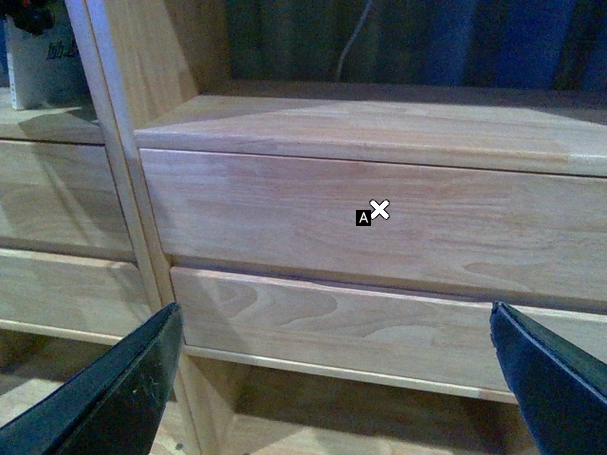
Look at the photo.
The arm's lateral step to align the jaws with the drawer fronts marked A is 65 mm to the right.
